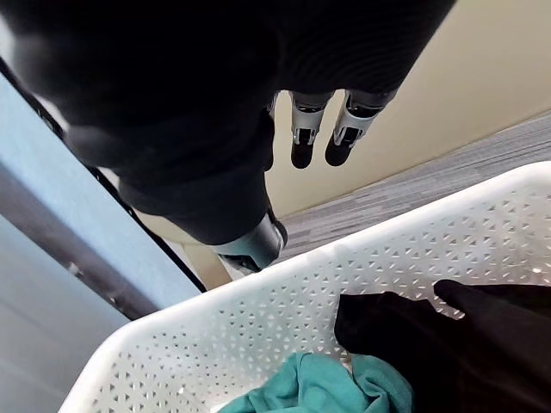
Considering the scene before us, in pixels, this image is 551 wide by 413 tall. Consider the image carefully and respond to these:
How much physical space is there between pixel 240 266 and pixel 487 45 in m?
0.23

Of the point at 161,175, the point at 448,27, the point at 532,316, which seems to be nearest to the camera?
the point at 161,175

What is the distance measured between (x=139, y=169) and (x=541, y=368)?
20.2cm

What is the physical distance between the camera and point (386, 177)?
0.23 m

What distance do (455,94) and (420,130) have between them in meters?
0.03

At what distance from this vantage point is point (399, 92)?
0.20 meters

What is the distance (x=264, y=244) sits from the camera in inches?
3.99

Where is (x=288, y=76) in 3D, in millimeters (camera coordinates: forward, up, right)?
(64, 34, 5)

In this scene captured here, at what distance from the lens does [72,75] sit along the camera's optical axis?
0.149 ft

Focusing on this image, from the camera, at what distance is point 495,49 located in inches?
7.02

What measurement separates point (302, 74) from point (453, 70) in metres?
0.19

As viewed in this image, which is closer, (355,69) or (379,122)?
(355,69)

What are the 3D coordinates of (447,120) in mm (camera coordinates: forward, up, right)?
(201, 73, 138)

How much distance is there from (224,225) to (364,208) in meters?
0.19

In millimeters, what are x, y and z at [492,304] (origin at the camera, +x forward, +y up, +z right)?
(167, -57, 145)

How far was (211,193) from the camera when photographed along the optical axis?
2.59 inches

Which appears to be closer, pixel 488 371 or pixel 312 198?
pixel 488 371

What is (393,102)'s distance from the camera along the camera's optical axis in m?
0.20

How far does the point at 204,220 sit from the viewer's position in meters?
0.08

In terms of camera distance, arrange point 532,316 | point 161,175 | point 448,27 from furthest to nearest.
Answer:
point 448,27 → point 532,316 → point 161,175

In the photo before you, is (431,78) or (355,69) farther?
(431,78)

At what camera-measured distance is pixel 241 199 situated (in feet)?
0.24

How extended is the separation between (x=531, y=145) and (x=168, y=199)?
0.27m
